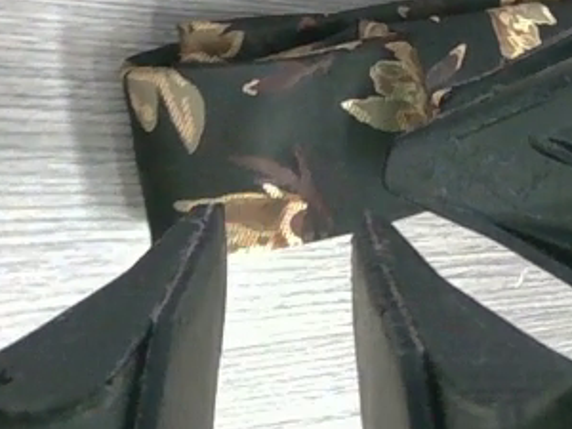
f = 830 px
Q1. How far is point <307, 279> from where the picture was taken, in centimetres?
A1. 25.9

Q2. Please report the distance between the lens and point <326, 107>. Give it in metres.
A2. 0.187

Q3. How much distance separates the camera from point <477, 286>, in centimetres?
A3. 29.5

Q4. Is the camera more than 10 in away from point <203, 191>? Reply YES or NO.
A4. NO

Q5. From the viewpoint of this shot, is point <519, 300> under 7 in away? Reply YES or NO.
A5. NO

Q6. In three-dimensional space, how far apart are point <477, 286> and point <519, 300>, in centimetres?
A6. 2.3

